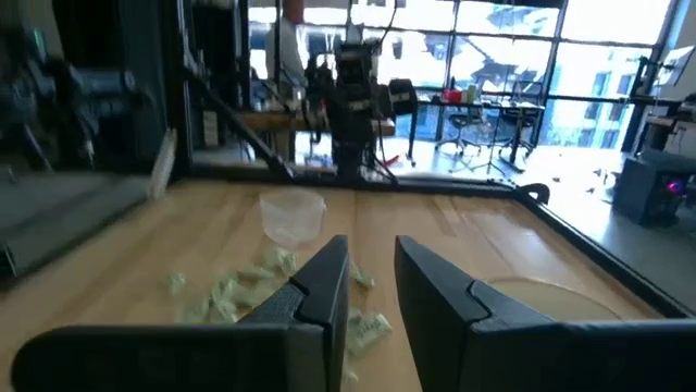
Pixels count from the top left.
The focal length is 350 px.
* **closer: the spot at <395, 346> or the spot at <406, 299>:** The spot at <406, 299>.
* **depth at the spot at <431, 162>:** 381 centimeters.
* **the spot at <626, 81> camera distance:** 399 centimeters.
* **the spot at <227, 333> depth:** 4 centimeters.
